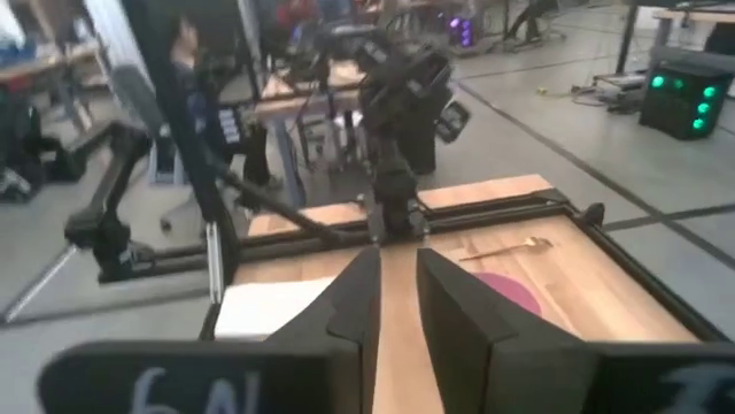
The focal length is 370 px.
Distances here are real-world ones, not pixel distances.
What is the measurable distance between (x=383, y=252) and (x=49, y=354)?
1.80m

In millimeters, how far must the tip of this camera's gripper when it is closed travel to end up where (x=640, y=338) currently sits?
592

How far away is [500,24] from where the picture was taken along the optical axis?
5.25 metres

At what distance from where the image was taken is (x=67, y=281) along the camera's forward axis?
2105 millimetres

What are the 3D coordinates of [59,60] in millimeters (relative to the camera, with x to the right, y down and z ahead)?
(-3002, -1432, 3610)

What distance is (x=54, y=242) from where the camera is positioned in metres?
2.48

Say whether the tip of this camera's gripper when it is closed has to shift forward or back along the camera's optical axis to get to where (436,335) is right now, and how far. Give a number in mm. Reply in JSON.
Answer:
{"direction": "back", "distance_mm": 22}

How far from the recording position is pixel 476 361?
0.07 meters

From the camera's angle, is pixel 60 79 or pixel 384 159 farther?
pixel 60 79

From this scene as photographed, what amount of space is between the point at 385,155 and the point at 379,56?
0.24 metres

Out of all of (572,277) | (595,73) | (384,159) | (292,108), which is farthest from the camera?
(595,73)

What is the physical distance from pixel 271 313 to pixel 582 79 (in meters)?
4.73

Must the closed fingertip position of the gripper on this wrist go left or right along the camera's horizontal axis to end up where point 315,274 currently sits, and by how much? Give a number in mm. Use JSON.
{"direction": "left", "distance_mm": 107}

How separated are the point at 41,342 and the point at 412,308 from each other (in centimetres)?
199.9

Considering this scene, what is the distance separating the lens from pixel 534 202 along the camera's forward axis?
0.83 metres

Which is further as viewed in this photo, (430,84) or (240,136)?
(240,136)

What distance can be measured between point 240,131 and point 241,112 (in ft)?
0.34

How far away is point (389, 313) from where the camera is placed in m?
0.62

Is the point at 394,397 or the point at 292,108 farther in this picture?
the point at 292,108

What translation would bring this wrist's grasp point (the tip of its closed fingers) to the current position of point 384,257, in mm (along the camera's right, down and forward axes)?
(29, 84, 642)

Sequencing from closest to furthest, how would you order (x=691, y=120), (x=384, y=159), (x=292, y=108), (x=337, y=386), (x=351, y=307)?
(x=337, y=386) < (x=351, y=307) < (x=384, y=159) < (x=292, y=108) < (x=691, y=120)

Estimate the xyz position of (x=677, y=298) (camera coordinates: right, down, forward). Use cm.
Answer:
(48.1, 14.2, 56.4)

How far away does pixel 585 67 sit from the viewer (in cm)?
458.1

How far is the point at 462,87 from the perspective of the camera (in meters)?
4.60

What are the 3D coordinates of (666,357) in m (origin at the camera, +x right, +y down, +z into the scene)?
(0.028, 0.014, 0.035)

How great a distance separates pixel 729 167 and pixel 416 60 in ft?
10.04

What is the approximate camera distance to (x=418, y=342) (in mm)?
566
